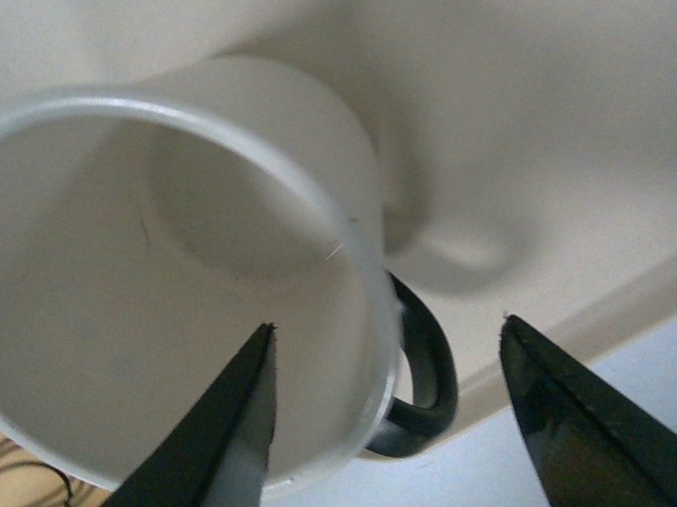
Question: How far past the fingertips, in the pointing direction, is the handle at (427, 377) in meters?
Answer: around 0.012 m

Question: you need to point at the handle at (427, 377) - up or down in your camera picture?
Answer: down

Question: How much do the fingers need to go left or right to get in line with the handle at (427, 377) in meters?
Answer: right 0.018 m

